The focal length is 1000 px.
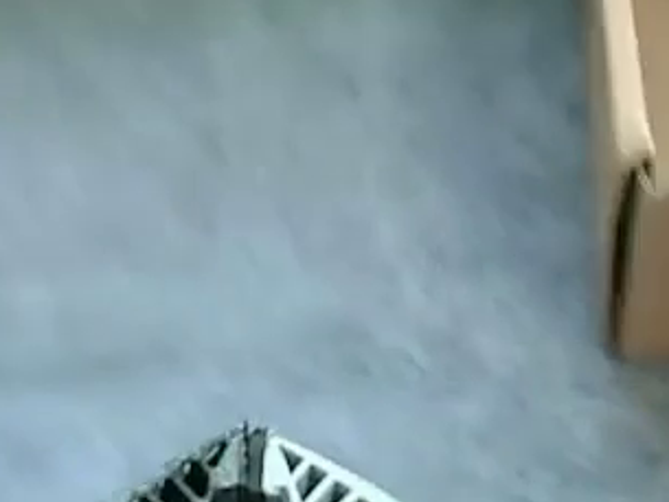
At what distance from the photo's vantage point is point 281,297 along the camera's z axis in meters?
0.25

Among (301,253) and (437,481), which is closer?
(437,481)

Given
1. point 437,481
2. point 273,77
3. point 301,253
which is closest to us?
point 437,481

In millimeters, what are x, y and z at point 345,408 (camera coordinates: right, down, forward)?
(3, 36, 225)

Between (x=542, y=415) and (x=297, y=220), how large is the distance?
8.1cm

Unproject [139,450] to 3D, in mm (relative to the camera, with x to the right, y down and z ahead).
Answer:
(-45, 46, 226)

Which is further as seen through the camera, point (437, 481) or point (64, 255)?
point (64, 255)

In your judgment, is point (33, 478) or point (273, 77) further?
point (273, 77)

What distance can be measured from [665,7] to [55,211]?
7.00 inches

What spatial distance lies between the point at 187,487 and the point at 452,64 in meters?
0.19

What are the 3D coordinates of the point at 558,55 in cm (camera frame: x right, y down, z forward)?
(6.1, -5.4, 28.1)

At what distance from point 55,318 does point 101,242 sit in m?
0.03

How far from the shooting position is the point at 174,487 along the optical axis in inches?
4.39

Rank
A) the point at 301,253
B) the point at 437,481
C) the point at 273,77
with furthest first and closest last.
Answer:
the point at 273,77, the point at 301,253, the point at 437,481

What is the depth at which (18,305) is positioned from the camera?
25.6cm

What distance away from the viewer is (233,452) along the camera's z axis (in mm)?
119

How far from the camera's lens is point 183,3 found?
0.32 metres

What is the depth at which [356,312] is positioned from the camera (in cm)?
24.0

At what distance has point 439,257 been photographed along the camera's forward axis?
246mm

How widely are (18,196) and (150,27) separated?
7.1 cm

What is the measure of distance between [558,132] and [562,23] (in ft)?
0.14

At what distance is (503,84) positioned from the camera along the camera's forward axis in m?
0.28

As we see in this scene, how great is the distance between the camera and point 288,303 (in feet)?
0.80
